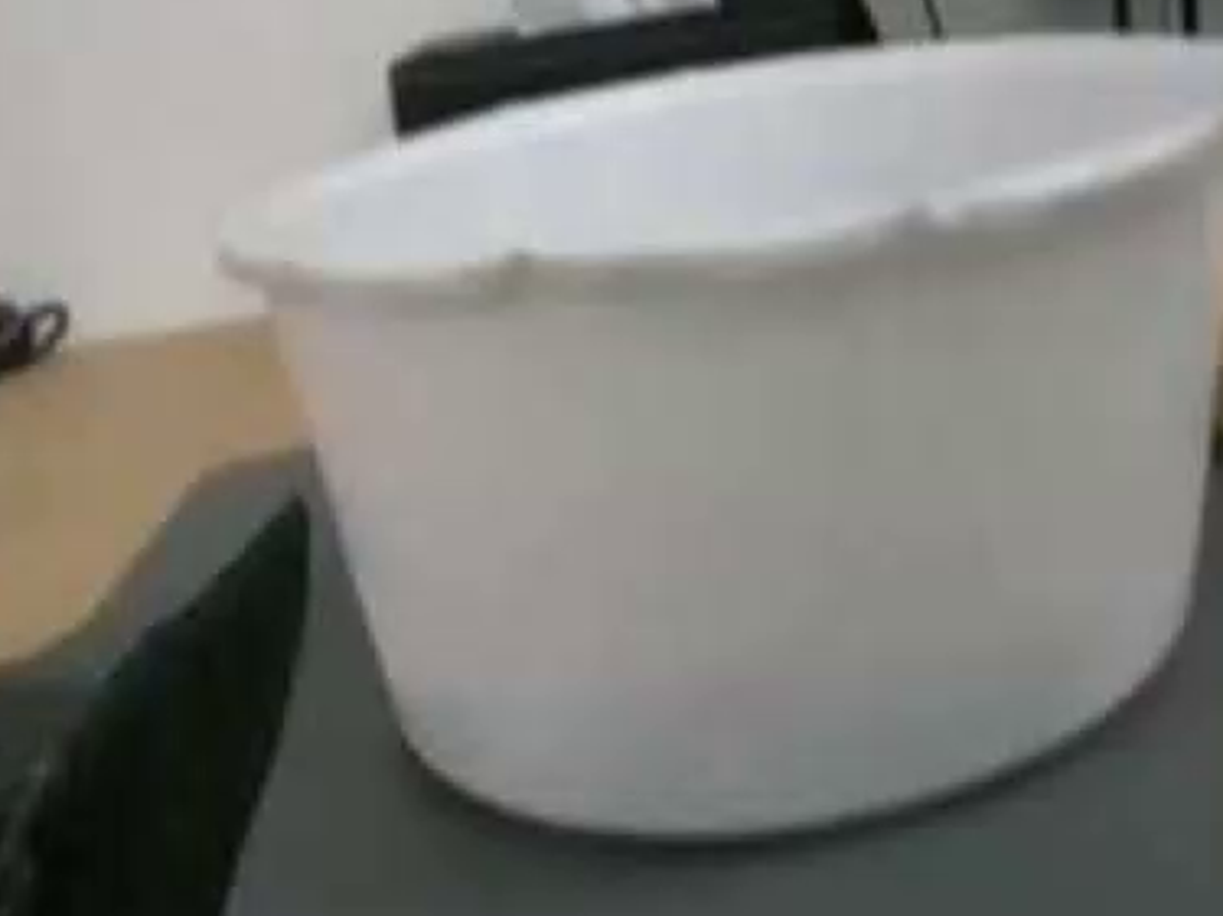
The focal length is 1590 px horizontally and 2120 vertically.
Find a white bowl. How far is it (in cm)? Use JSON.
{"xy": [764, 399], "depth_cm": 26.2}
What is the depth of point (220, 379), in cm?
70.2
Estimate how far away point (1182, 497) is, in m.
0.33
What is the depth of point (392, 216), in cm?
40.3
